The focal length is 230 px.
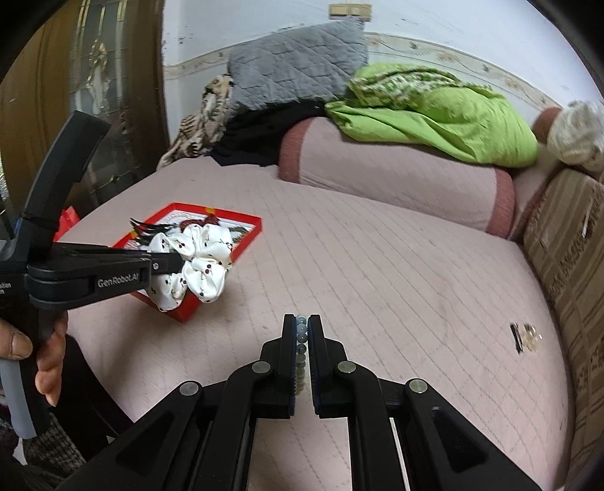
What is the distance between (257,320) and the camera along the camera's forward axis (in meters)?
0.301

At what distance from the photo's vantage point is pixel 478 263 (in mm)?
402

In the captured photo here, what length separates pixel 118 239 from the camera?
17.17 inches

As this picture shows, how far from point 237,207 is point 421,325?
0.475 metres

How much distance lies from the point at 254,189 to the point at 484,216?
69.2 cm

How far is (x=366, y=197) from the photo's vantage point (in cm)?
65.1

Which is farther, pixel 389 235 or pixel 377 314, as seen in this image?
pixel 389 235

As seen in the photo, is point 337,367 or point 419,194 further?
point 419,194

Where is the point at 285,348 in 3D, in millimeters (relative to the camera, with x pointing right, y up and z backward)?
(-5, -35, -87)

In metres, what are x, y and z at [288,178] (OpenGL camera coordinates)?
(-0.032, 0.265, -0.724)

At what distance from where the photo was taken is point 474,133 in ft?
1.407

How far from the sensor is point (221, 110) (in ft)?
2.465

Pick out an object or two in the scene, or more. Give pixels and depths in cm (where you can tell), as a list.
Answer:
- pale green bead bracelet (301, 351)
- scrunchie (200, 264): 16.9 cm
- pink quilted bed (378, 264): 39.8 cm
- striped cushion (574, 264)
- bolster (396, 174): 57.9 cm

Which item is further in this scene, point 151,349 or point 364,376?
point 151,349

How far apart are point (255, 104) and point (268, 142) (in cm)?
18.5

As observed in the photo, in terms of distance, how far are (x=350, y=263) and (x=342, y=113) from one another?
0.476 metres

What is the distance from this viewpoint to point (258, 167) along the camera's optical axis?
766 millimetres

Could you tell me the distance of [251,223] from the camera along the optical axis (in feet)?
1.539
